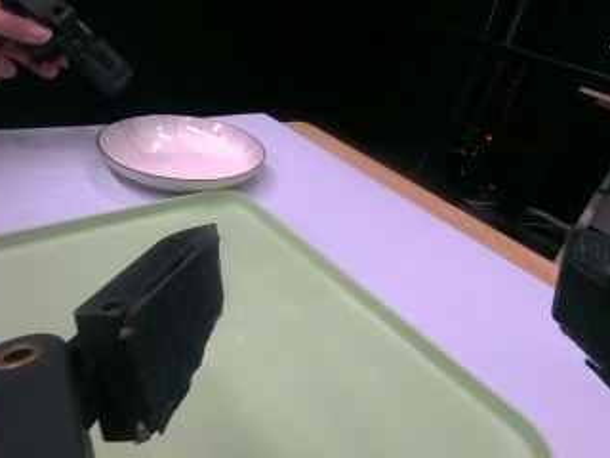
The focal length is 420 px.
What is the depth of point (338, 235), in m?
0.44
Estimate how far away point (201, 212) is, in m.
0.41
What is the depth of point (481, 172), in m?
2.19
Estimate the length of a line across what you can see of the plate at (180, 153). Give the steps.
Real span ≈ 17.6 cm
Edges: (103, 152), (264, 152)
Span in pixels = 264 − 103 = 161 px
